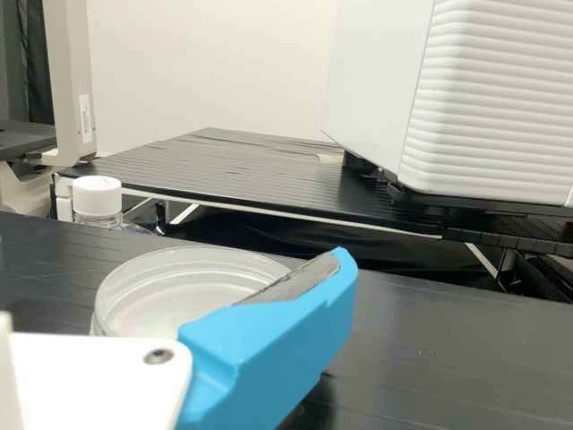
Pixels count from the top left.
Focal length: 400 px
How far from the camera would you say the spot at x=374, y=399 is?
Roughly 15.7 centimetres from the viewpoint.
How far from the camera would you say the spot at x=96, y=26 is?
Roughly 105.6 centimetres from the viewpoint.
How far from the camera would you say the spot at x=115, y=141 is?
Roughly 115.0 centimetres from the viewpoint.
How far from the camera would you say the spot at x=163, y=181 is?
Roughly 44.2 centimetres from the viewpoint.
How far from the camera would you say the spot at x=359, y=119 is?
Roughly 47.6 centimetres from the viewpoint.
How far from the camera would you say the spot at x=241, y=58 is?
Roughly 103.7 centimetres from the viewpoint.
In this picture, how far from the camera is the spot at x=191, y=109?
It's roughly 109.4 centimetres from the lens.
